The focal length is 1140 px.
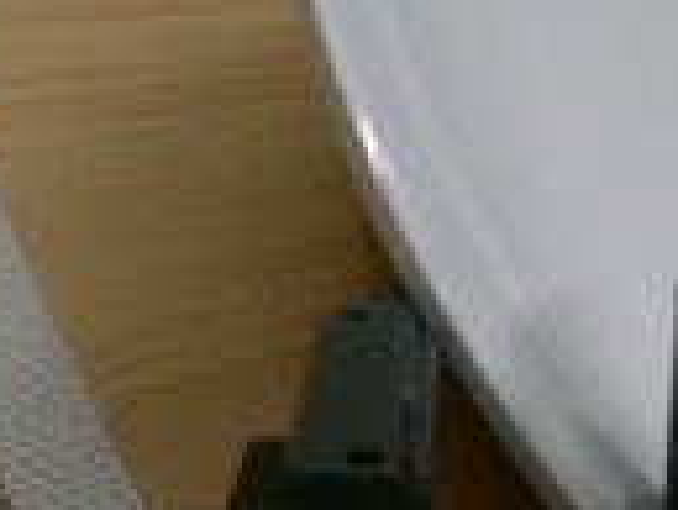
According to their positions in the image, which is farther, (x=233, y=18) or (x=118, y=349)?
(x=233, y=18)

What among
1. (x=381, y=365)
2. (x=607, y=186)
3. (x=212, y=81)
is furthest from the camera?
(x=212, y=81)

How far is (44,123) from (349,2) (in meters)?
0.080

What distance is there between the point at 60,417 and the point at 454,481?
0.057 metres

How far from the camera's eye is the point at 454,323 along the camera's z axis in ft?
0.310

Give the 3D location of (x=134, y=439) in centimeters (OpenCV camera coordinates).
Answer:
(-2.6, 2.4, 14.8)

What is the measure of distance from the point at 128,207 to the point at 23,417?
0.038 metres

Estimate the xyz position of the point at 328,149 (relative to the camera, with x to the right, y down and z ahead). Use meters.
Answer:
(-0.001, -0.018, 0.195)

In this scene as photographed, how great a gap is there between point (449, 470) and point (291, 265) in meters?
0.039

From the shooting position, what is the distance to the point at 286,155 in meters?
0.190

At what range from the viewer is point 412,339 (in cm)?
9.3

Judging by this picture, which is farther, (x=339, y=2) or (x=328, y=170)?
(x=328, y=170)

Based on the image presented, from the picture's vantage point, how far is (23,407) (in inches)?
5.68

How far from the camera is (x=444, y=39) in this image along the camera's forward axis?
14.2 cm

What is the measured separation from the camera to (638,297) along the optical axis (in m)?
0.153

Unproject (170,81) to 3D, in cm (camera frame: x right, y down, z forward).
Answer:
(-2.6, -2.8, 18.8)

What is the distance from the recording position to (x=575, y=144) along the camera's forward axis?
0.161 meters

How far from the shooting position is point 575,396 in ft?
0.342

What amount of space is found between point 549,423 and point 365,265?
8.9cm

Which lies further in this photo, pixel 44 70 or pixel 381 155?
pixel 44 70

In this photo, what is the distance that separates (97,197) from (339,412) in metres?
0.095

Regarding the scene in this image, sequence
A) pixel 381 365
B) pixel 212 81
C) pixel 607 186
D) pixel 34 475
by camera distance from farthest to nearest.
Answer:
pixel 212 81 > pixel 607 186 > pixel 34 475 > pixel 381 365

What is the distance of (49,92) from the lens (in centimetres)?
17.6
